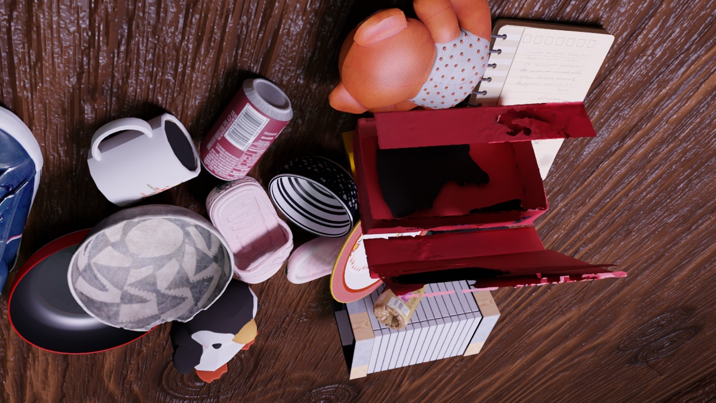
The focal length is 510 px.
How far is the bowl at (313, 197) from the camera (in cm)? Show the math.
Edge pixels: (268, 194), (357, 194)
Actual size across the view ≈ 11.5 cm
Apparent size = 357 − 268 = 89 px
Depth = focal length × actual size / apparent size = 510 × 11.5 / 89 = 65.9 cm
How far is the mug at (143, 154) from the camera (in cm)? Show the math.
Edge pixels: (91, 175), (190, 135)
Actual size across the view ≈ 11.5 cm
Apparent size = √((190 − 91)² + (175 − 135)²) = 107 px
Depth = focal length × actual size / apparent size = 510 × 11.5 / 107 = 54.8 cm
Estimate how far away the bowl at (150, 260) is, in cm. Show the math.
Edge pixels: (68, 267), (233, 267)
Actual size across the view ≈ 19.9 cm
Apparent size = 233 − 68 = 165 px
Depth = focal length × actual size / apparent size = 510 × 19.9 / 165 = 61.5 cm
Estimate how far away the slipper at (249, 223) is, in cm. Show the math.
Edge pixels: (229, 182), (272, 276)
Actual size across the view ≈ 14.1 cm
Apparent size = √((272 − 229)² + (276 − 182)²) = 103 px
Depth = focal length × actual size / apparent size = 510 × 14.1 / 103 = 69.8 cm
